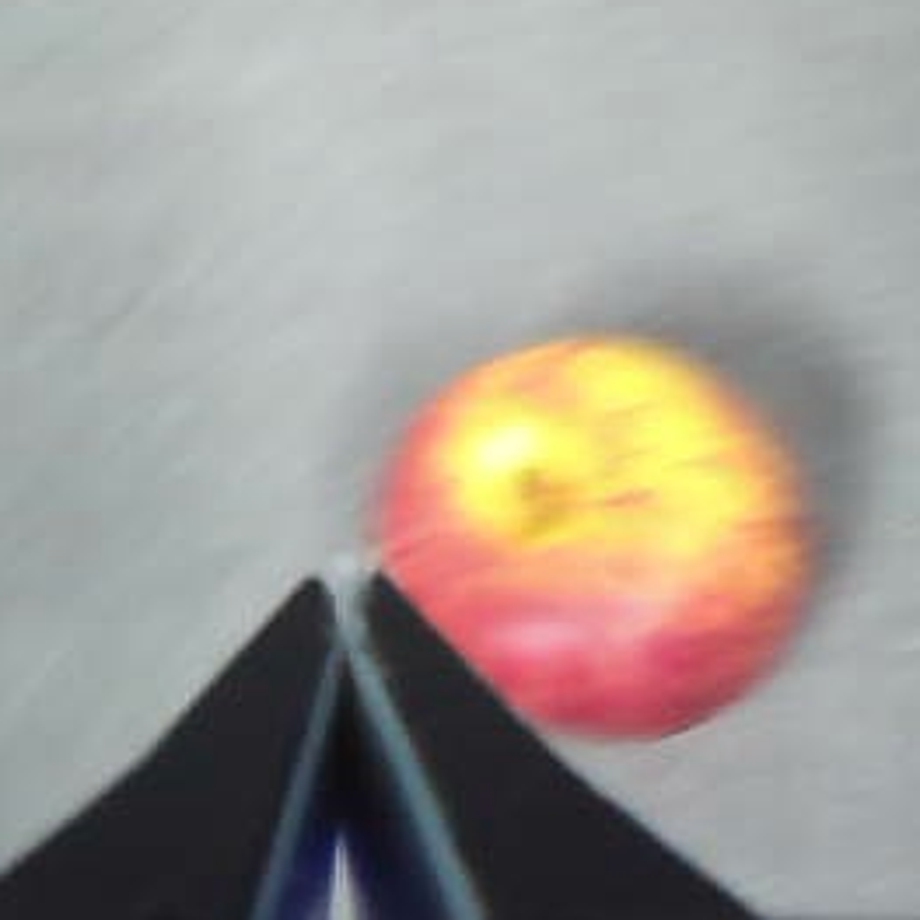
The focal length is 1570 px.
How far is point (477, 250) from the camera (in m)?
0.36
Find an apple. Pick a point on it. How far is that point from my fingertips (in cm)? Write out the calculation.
Where the fingertips would meet: pixel (351, 614), depth ~ 13.4 cm
Apple: pixel (592, 515), depth ~ 27.6 cm
Forward = object depth - fingertip depth = 27.6 - 13.4 = 14.2 cm
Right of the fingertips ~ 4.2 cm
Down from the fingertips ~ 1.0 cm
Total distance = sqrt(forward**2 + right**2 + down**2) = sqrt(14.2**2 + 4.2**2 + 1.0**2) = 14.8 cm
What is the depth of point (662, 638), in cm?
27.1
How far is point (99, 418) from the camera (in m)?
0.40
